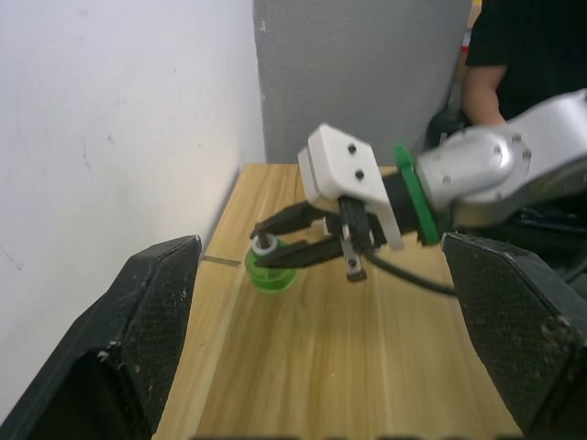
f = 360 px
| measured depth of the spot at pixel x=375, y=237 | 246 mm |
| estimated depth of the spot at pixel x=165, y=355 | 74 mm |
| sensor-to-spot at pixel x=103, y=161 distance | 263 mm |
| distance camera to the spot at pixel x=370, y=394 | 284 mm |
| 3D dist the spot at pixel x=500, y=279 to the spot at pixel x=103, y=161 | 265 mm |
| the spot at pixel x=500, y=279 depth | 77 mm |
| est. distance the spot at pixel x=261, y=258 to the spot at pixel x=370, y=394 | 137 mm |
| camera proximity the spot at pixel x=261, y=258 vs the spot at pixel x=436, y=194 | The spot at pixel x=436, y=194 |
